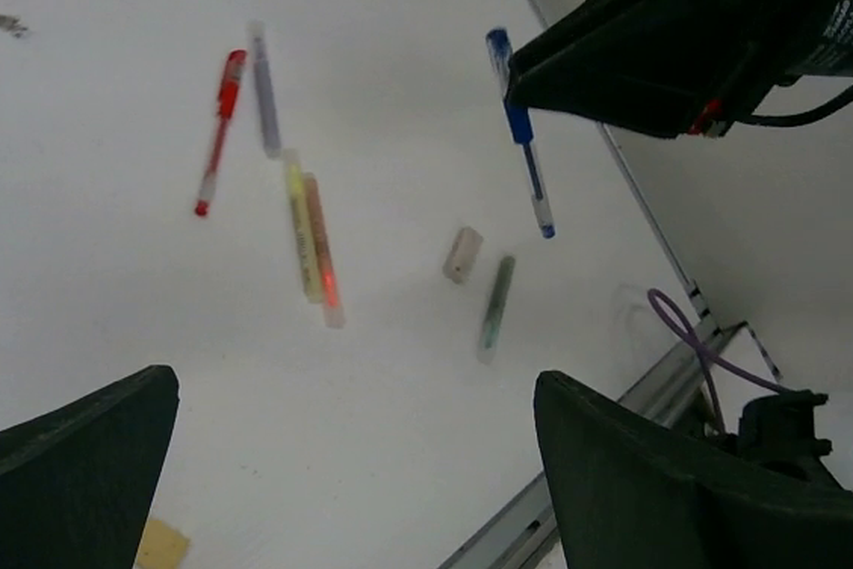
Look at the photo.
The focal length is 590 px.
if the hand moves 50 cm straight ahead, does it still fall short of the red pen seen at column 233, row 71 no
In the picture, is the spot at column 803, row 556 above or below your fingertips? below
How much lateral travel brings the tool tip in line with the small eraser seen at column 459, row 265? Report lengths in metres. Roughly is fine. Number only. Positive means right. +0.08
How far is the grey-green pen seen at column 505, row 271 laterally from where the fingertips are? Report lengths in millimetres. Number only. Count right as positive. +125
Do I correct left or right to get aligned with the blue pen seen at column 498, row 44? right
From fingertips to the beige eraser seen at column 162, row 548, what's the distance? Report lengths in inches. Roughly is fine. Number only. 8
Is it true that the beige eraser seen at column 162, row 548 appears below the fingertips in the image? yes
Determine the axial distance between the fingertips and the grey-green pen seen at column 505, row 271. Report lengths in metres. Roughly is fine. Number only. 0.29
